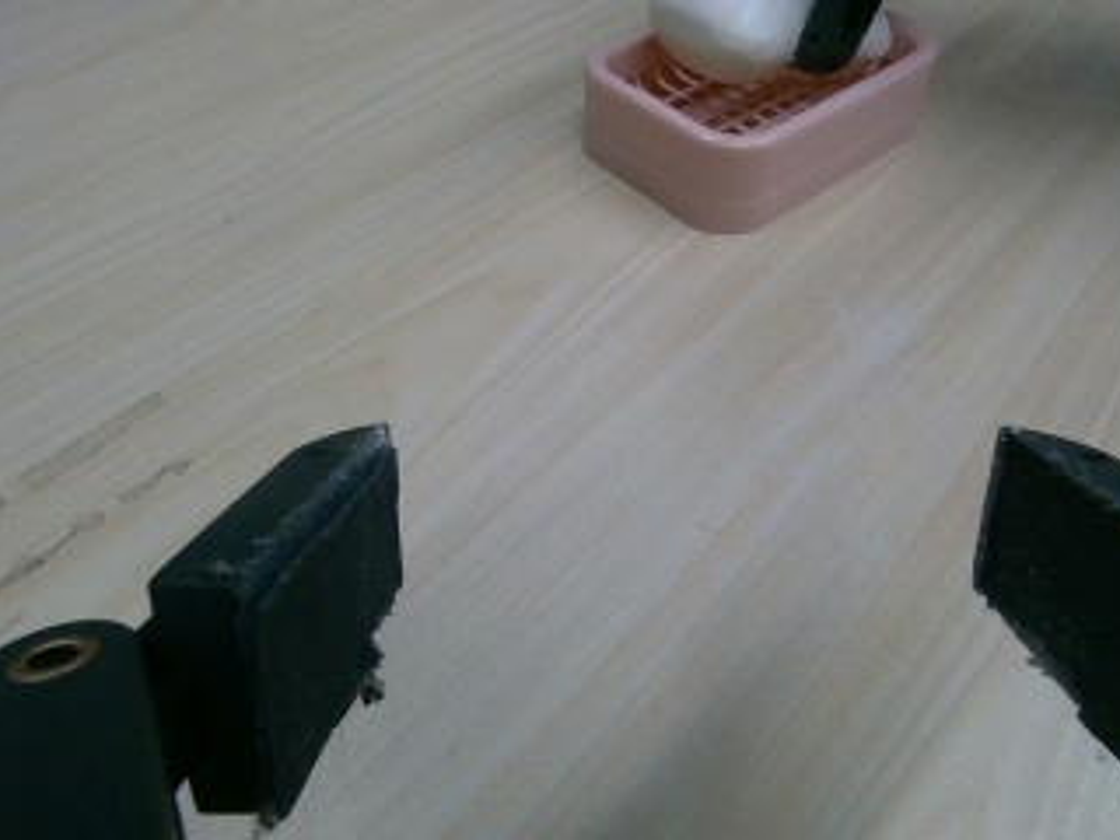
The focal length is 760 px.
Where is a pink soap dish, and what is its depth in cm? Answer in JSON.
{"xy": [729, 148], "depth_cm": 24.4}
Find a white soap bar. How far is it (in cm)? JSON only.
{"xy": [729, 36], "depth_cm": 24.4}
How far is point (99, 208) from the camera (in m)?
0.270
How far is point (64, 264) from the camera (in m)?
0.253
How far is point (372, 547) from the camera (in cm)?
8.7
